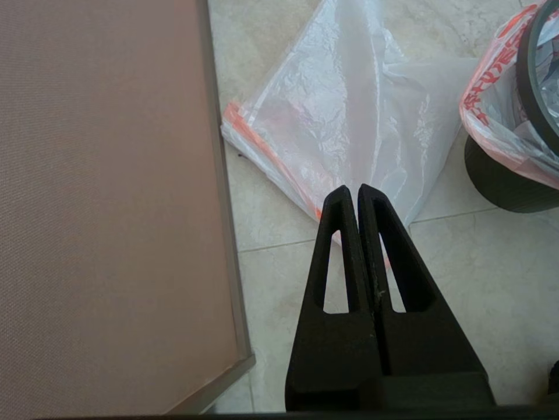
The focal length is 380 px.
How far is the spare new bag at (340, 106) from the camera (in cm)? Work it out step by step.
True size: about 33.8 cm
Endpoints: (278, 69), (443, 167)
Size in pixels = sqrt((443 - 278)^2 + (167 - 69)^2) = 192 px
Distance = focal length * true size / size in pixels = 380 * 33.8 / 192 = 66.9 cm
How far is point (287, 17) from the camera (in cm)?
79.5
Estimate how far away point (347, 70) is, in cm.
64.2
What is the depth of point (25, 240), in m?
0.259
